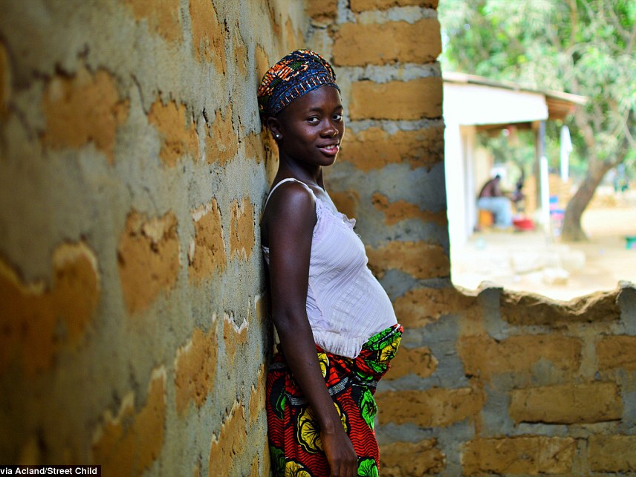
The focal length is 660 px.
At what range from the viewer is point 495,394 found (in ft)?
9.94

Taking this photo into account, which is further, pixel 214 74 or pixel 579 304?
pixel 579 304

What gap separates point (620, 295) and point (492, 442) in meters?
0.89

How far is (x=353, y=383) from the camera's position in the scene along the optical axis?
179 centimetres

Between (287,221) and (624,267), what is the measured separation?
10620 millimetres

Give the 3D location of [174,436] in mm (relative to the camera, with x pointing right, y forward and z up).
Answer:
(-220, 1013, -303)

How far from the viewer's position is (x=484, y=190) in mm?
17327

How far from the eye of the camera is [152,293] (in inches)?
36.9

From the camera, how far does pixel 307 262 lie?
1.60 m

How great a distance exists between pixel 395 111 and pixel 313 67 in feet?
4.33

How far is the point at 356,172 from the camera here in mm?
2999

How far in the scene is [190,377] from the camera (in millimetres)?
1109

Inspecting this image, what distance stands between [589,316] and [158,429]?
2.48m

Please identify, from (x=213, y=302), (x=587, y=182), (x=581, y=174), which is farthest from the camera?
(x=581, y=174)

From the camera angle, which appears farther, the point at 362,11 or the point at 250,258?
the point at 362,11

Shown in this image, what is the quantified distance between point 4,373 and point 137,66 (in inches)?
19.0

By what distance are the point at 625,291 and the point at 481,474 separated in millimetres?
1071

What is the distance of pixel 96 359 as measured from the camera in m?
0.75

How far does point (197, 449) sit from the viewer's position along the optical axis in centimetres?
113

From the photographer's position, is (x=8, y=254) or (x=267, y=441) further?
(x=267, y=441)

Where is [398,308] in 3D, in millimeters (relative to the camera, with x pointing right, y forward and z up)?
(372, 3029, -323)

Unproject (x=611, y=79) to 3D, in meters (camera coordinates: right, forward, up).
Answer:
(5.60, 12.45, 3.04)

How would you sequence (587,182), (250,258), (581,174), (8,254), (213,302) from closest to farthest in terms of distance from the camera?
1. (8,254)
2. (213,302)
3. (250,258)
4. (587,182)
5. (581,174)
